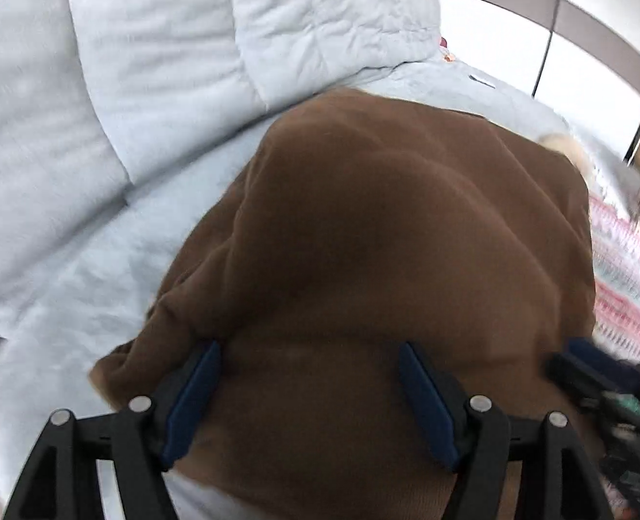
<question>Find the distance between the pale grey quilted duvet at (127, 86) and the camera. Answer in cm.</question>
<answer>~16.6 cm</answer>
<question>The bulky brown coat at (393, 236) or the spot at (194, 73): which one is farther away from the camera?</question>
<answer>the spot at (194, 73)</answer>
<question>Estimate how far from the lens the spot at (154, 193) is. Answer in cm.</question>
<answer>~20.5 cm</answer>
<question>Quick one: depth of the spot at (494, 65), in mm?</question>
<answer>~1403 mm</answer>
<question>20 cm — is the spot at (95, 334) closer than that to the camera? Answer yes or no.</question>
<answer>yes</answer>
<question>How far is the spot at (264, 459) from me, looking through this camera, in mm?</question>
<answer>~89 mm</answer>
